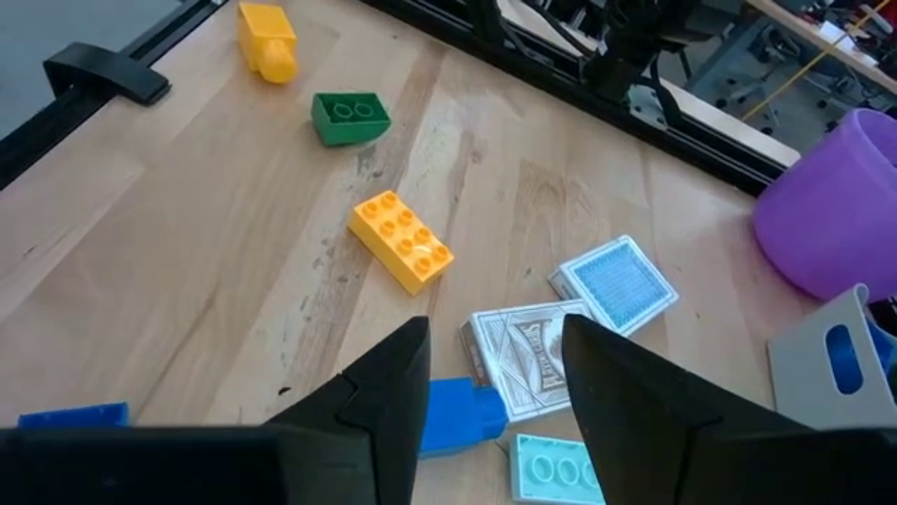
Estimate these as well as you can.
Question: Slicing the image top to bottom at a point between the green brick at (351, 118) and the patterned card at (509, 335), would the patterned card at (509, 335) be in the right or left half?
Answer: Right.

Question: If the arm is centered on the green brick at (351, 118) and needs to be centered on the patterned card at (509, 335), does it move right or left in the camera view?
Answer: Right.

